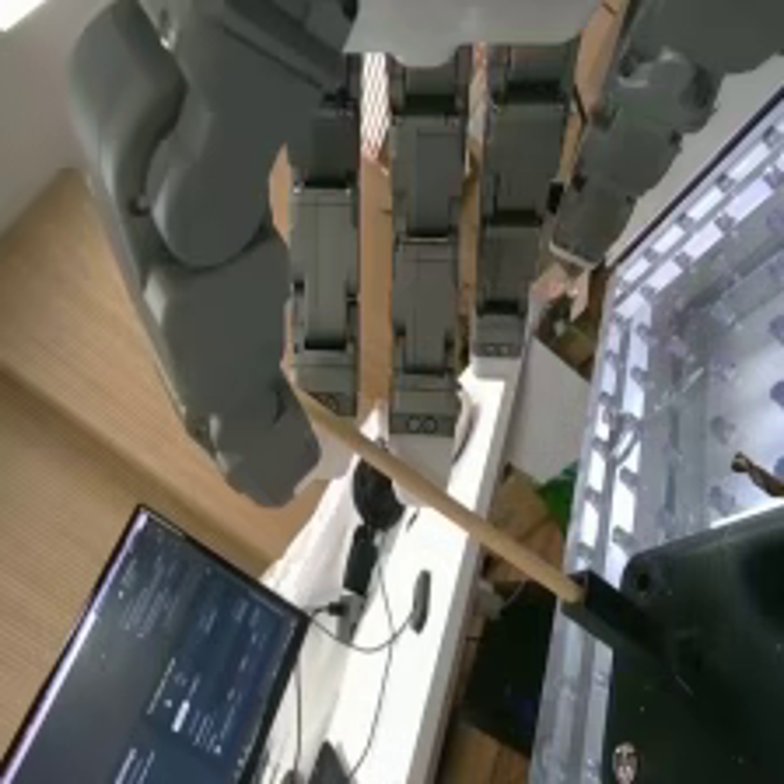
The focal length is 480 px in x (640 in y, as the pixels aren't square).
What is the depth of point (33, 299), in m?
2.33
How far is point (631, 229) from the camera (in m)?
0.34
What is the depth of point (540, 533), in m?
1.80
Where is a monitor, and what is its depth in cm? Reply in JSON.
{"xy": [176, 666], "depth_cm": 73.9}
